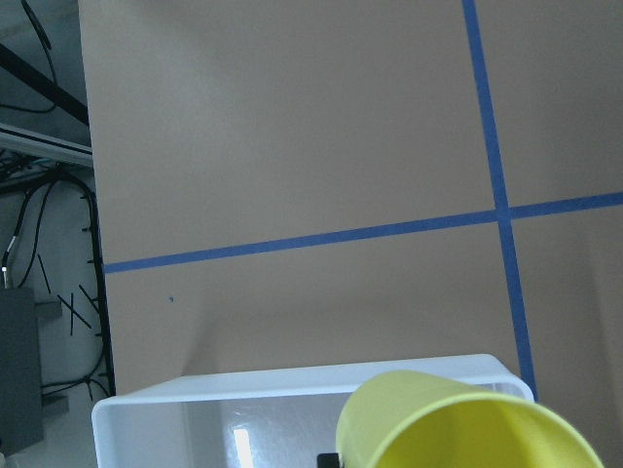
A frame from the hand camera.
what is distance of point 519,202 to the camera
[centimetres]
Approx. 36.4 centimetres
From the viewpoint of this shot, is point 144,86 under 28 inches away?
Yep
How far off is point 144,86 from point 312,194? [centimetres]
Approx. 21.8 centimetres
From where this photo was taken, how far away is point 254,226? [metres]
Approx. 0.430 metres
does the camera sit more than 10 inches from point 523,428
Nope
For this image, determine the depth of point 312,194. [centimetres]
Approx. 41.4 centimetres
